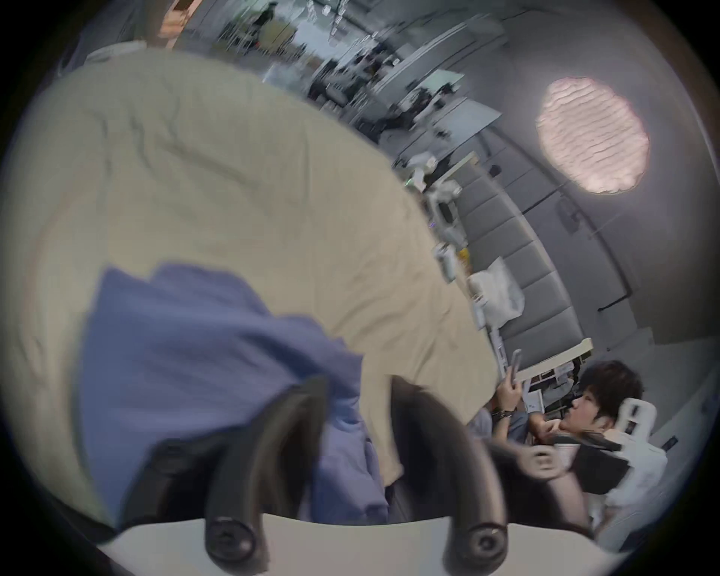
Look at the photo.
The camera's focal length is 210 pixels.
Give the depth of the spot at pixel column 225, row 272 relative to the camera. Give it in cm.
Approximately 16.3cm
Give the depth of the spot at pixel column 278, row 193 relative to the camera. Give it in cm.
Approximately 26.3cm
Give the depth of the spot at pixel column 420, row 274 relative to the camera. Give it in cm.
Approximately 46.3cm
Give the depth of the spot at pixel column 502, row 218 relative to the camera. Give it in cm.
Approximately 82.6cm
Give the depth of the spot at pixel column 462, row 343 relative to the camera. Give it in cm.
Approximately 46.0cm
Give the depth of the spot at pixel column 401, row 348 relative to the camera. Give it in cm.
Approximately 29.4cm
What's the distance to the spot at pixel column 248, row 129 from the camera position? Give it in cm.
Approximately 27.7cm
